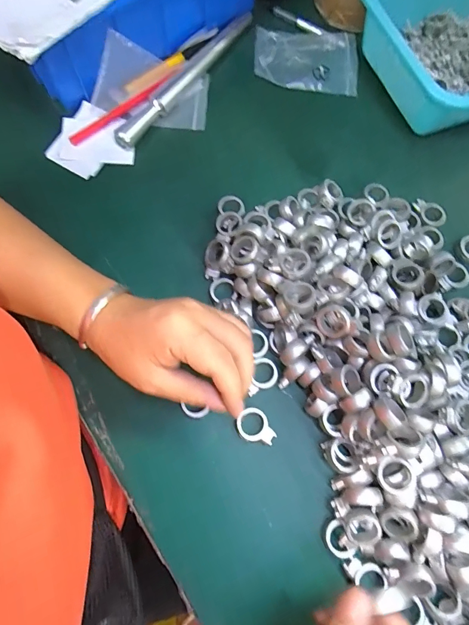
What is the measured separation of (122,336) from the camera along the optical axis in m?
0.233

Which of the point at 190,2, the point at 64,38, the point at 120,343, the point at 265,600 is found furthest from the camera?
the point at 190,2

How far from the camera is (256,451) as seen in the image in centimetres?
31.5

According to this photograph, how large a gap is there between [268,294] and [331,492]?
173 millimetres

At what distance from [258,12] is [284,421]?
48.0 cm

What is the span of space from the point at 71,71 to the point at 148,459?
0.390 meters

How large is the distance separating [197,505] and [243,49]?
1.608 ft

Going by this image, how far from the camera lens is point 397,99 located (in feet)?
1.352

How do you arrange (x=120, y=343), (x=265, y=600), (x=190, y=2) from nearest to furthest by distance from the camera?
(x=120, y=343) < (x=265, y=600) < (x=190, y=2)

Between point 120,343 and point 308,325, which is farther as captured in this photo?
point 308,325

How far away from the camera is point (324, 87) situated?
416 millimetres

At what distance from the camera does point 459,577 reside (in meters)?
0.253

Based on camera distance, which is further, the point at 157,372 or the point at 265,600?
the point at 265,600

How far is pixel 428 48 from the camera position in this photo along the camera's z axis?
420 millimetres

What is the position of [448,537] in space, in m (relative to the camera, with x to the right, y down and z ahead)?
(0.152, 0.159, 0.255)

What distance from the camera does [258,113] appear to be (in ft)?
1.372

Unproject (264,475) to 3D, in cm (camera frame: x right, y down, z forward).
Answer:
(2.5, 14.0, 30.9)

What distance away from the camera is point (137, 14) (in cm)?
35.0

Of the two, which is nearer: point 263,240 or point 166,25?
point 263,240

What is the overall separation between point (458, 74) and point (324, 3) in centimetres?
18.5

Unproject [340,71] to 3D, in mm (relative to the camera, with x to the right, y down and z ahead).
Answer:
(123, -279, 417)

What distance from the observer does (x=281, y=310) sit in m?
0.307

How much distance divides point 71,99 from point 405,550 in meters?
0.534
